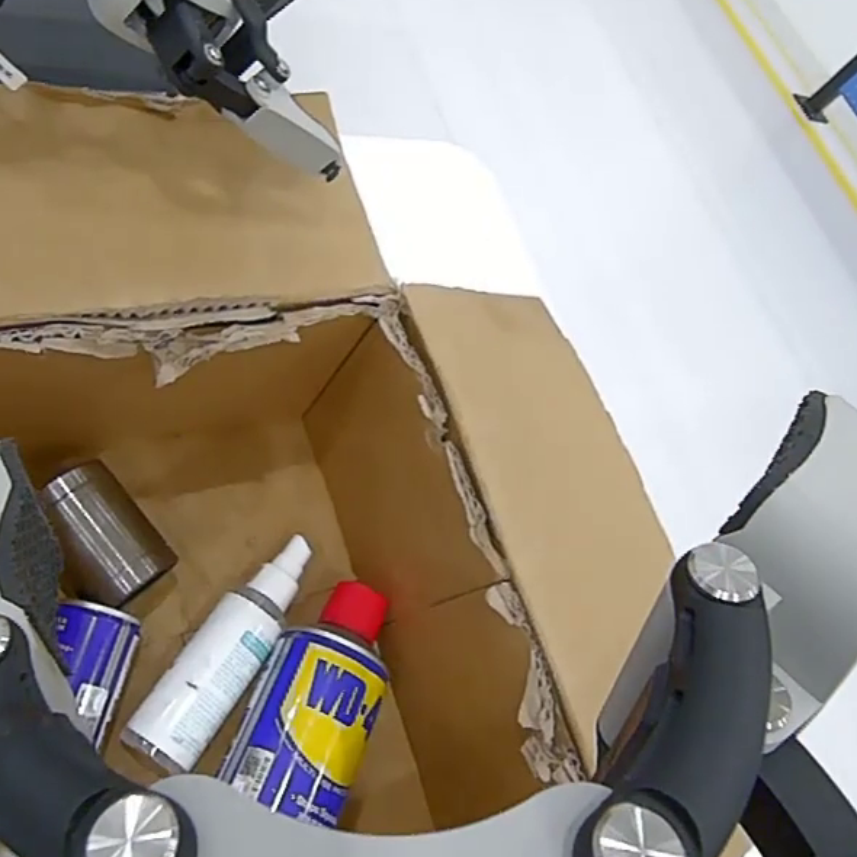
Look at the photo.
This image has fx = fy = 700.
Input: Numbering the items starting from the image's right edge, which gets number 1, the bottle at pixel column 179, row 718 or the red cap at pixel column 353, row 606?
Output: the red cap
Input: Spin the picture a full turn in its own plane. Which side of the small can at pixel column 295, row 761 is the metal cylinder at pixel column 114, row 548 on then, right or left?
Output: left
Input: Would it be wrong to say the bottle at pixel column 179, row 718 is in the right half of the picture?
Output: yes
